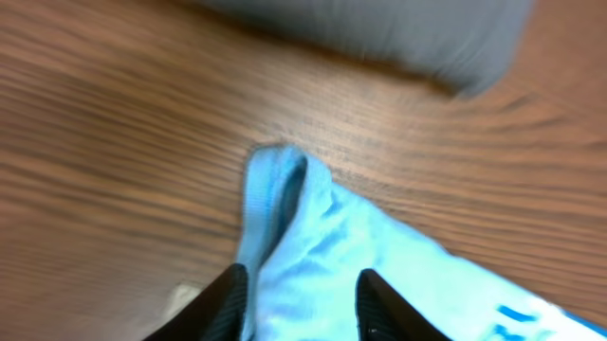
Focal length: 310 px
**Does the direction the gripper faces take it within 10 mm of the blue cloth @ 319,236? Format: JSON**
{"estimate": false}

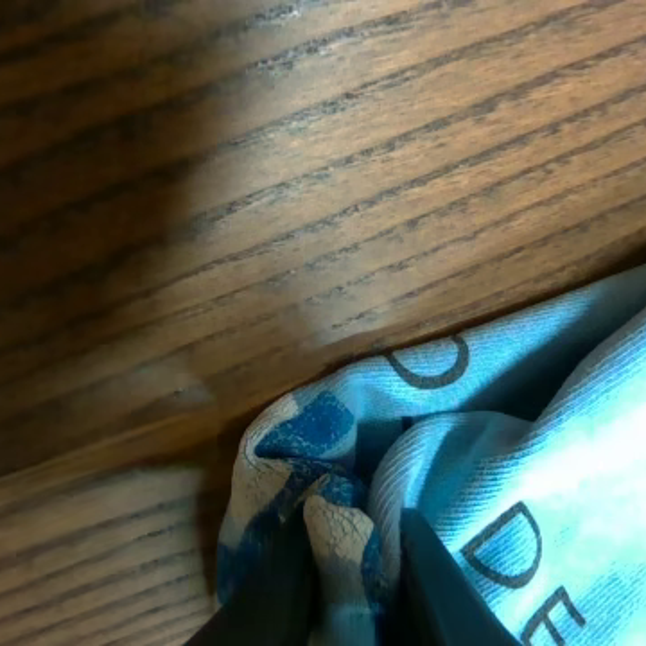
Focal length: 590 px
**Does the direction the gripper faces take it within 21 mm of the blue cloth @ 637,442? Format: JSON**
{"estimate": false}

